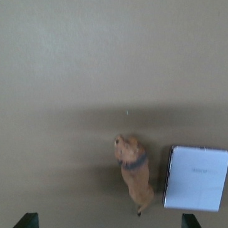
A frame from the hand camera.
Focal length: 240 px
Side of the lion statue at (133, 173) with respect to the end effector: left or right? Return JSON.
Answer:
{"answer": "right"}
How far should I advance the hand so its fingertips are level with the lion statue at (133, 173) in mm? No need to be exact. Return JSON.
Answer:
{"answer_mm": 104}
